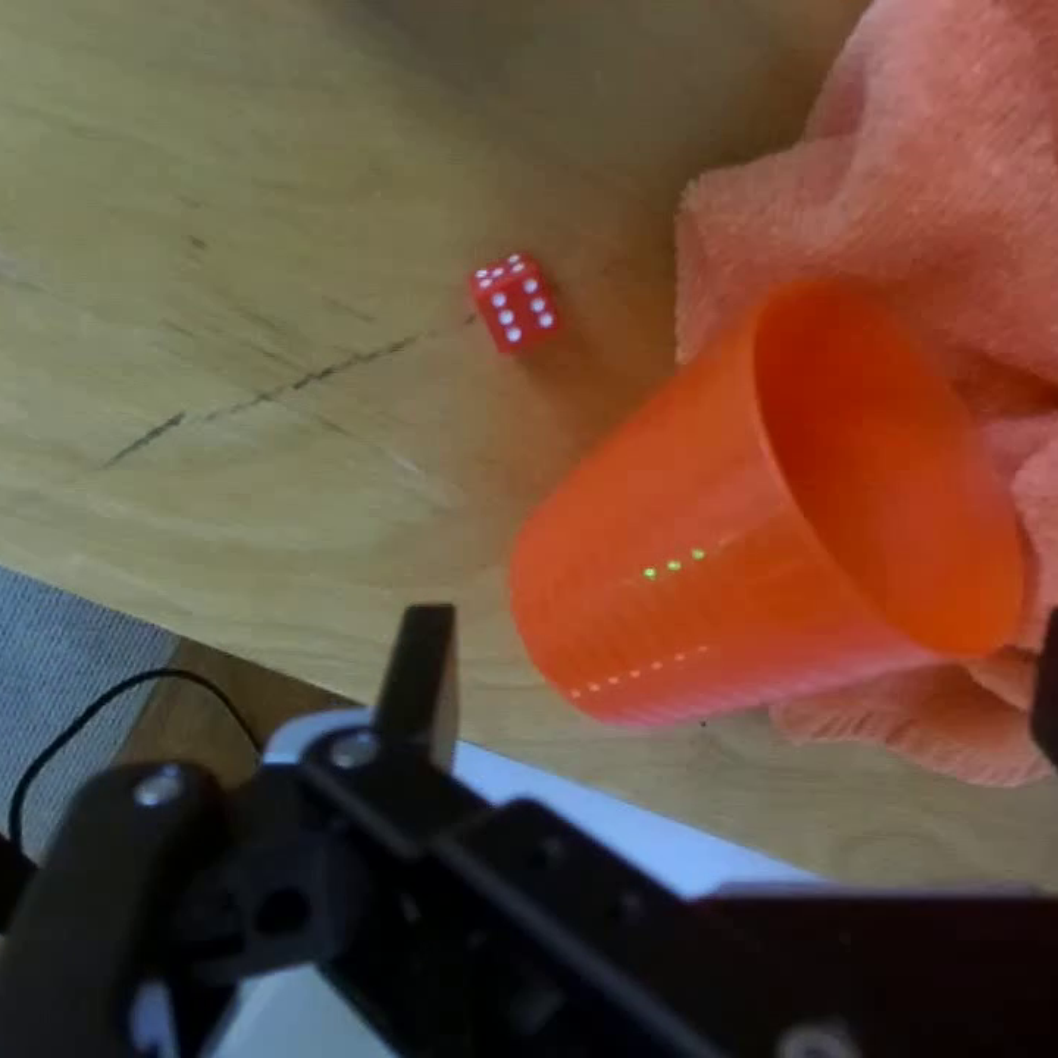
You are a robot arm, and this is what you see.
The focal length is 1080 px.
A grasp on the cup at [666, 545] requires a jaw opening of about 6.8 cm.
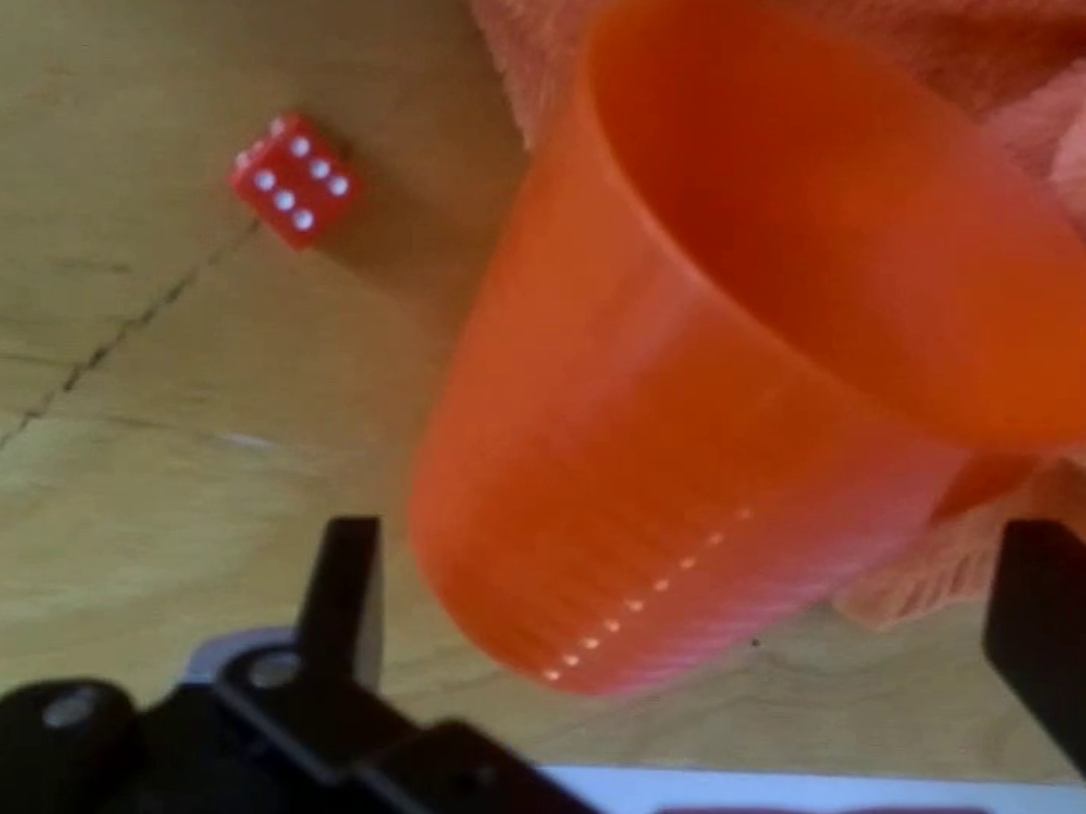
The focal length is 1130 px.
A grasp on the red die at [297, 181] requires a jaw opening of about 1.7 cm.
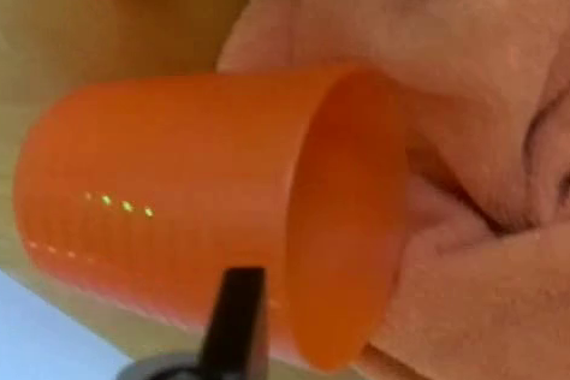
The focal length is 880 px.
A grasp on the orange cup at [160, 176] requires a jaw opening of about 6.2 cm.
